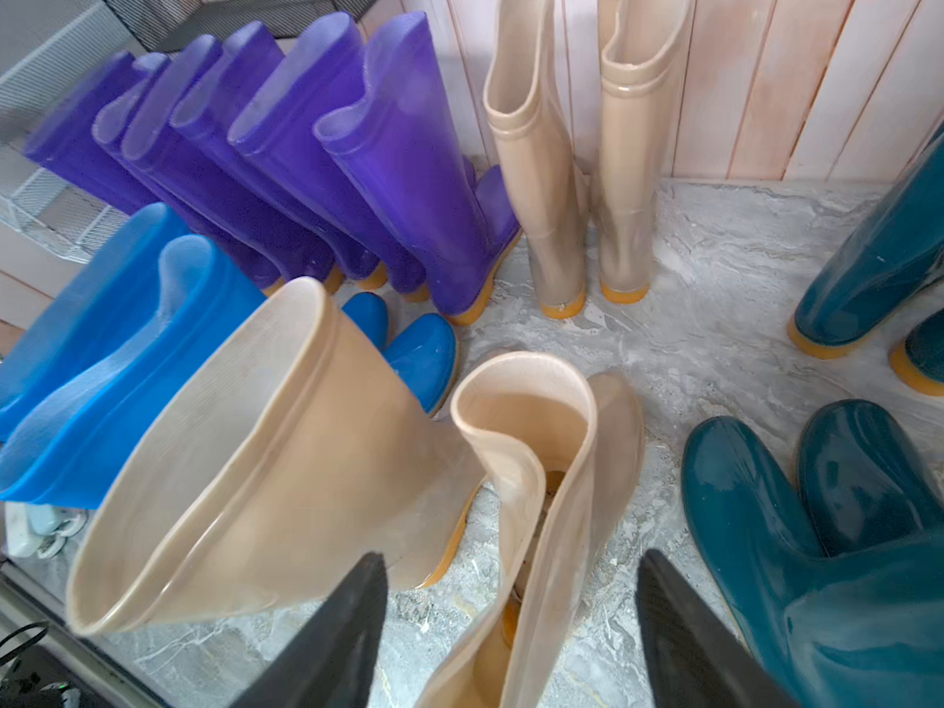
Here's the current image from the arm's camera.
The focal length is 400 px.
In a horizontally flipped copy of this photo, which side would the end purple boot at (389, 138) be on compared with the beige rain boot at (645, 28), right or left?
Right
Which edge of the photo, left or right, is the beige rain boot at (645, 28) farther from?
Left
